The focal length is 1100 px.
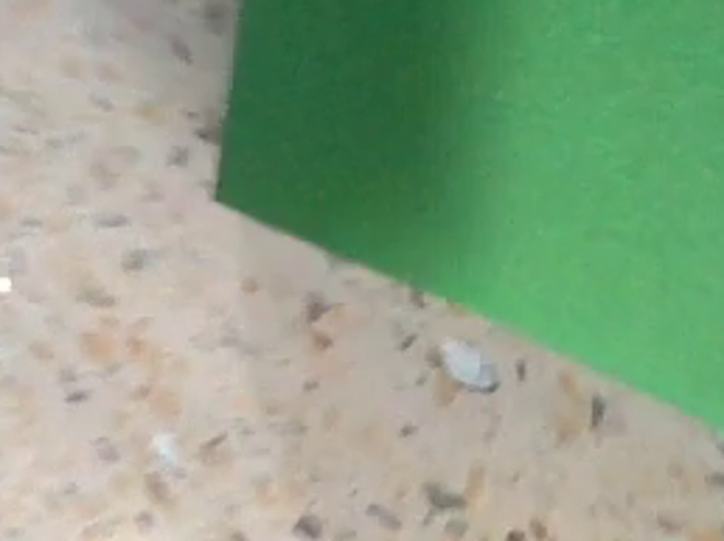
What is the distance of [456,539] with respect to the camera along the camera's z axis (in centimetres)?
9.6

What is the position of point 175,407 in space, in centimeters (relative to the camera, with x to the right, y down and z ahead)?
(-1.9, 1.4, 11.2)

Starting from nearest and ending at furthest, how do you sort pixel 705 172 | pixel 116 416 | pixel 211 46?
pixel 705 172 < pixel 211 46 < pixel 116 416

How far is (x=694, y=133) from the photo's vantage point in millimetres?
71

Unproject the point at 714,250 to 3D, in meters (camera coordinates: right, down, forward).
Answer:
(0.023, -0.001, 0.073)

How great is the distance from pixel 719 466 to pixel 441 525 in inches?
1.04

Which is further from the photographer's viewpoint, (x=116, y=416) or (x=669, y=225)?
(x=116, y=416)

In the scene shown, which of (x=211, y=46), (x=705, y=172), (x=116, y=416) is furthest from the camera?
(x=116, y=416)

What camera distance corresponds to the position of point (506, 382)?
87 millimetres

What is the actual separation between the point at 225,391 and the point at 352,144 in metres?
0.032

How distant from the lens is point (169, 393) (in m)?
0.112

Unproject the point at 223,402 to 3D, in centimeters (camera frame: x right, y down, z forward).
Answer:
(-1.4, 1.3, 10.8)

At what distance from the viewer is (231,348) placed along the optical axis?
0.343 feet

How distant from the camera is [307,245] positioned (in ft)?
0.310

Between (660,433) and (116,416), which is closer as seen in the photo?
(660,433)

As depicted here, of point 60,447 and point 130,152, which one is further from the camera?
point 60,447

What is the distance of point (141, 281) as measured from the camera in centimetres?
10.9

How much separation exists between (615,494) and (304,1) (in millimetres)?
45

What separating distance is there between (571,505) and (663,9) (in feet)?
0.128

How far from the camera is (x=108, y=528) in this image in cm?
12.8

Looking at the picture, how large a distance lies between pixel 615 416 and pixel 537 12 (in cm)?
3.0

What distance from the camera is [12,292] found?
4.84 inches
